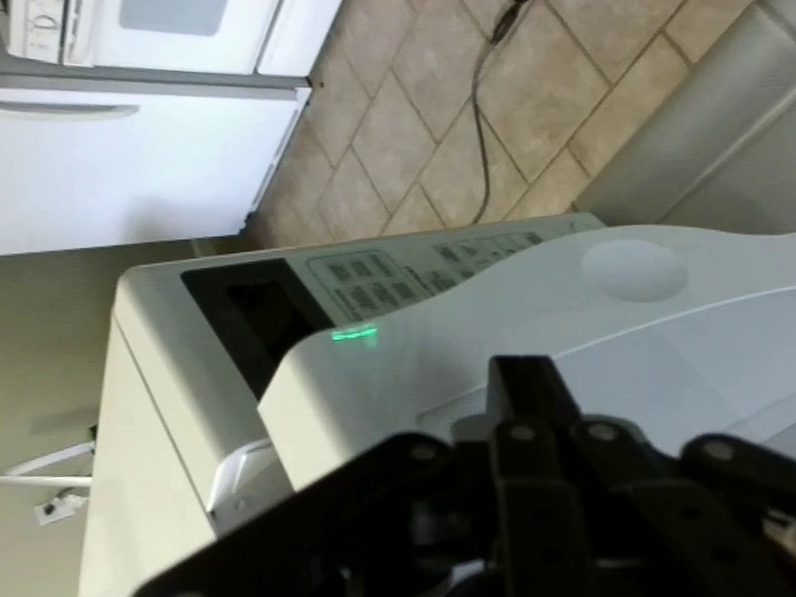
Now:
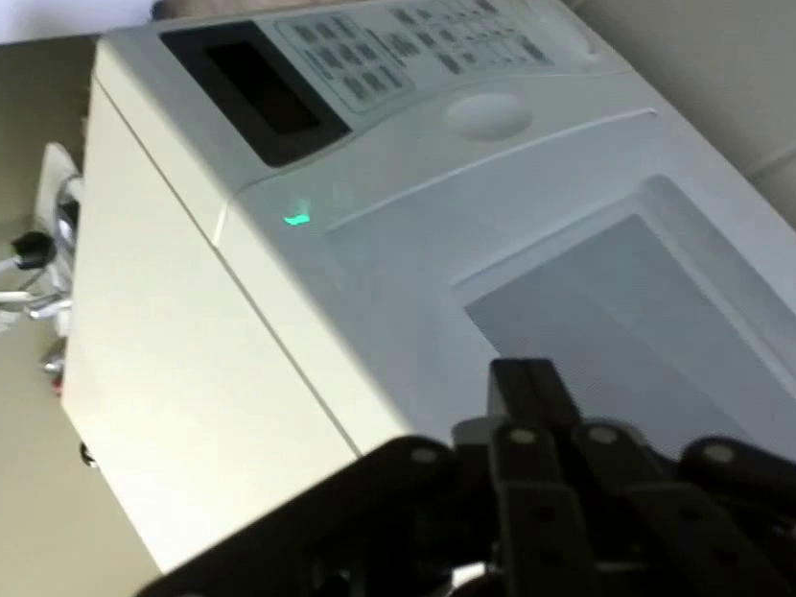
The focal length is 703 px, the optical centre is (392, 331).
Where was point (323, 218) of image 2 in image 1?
hidden
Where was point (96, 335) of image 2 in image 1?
[101, 574]
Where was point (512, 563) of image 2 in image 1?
on the gripper
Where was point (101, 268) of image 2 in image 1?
[108, 505]
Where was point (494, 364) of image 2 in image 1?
on the gripper
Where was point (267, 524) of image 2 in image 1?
on the gripper
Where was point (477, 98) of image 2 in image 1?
hidden
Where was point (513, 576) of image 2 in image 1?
on the gripper
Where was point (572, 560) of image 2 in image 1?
on the gripper
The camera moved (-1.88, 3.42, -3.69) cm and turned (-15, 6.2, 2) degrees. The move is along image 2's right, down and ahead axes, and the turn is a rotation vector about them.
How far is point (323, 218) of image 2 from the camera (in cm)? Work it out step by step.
Same point in image 1: hidden, so can't triangulate
Depth: about 27.4 cm
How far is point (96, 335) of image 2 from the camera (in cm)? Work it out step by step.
Same point in image 1: (101, 574)
Lens distortion: small
Without the rotation = (101, 574) rotated by (15, -6.2, -2) degrees = (32, 399)
Shift in x = 32 - 96 = -64 px
Pixels from centre = 32 - 392 = -360 px
Depth = (focal length * move right - pixels from centre * move ahead) / shift = (703 * (-1.88) - (-360) * (-3.69)) / (-64) = (-1321.64 - 1328.4) / (-64) = -2650.04 / (-64) = 41.4 cm
